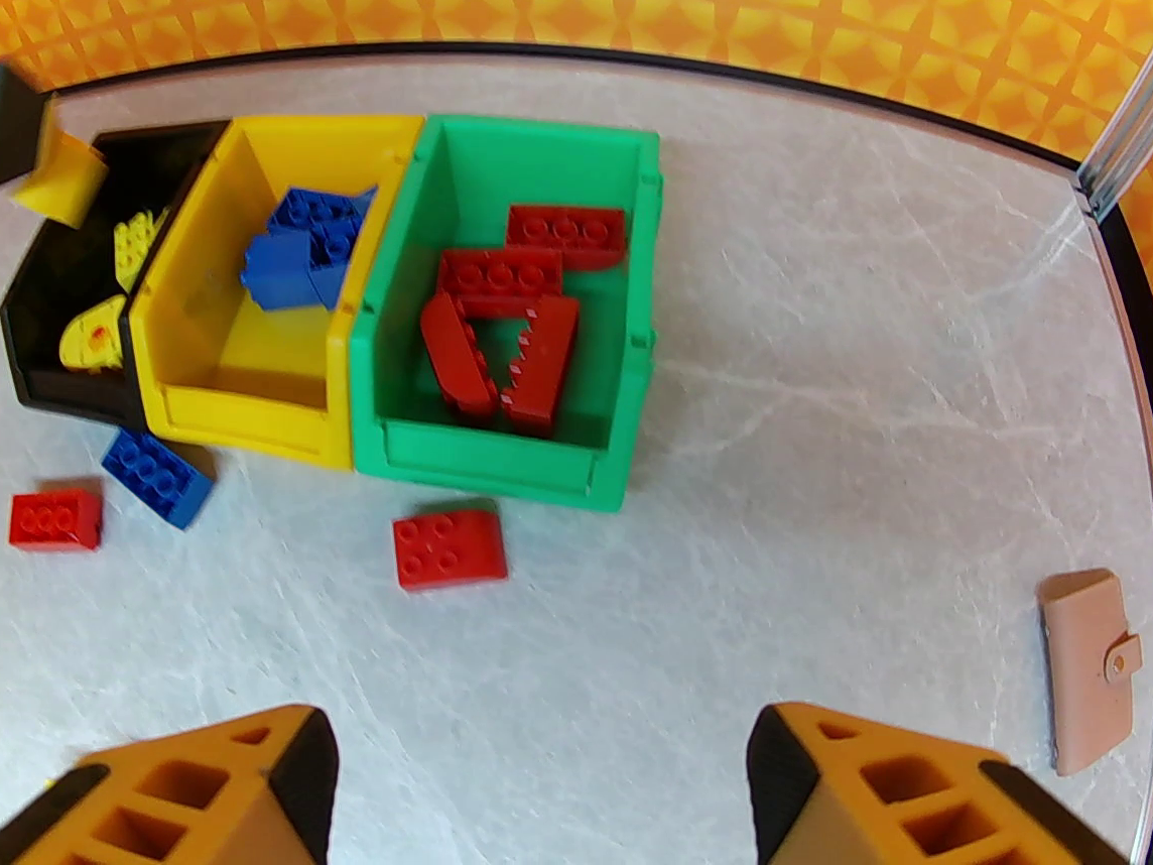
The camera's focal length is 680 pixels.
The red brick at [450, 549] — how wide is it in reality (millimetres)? 35 mm
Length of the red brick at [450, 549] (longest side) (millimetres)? 49 mm
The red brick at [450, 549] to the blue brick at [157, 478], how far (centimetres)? 16 cm
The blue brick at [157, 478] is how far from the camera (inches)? 12 in
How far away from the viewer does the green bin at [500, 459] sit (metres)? 0.29 m
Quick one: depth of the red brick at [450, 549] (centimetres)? 29 cm
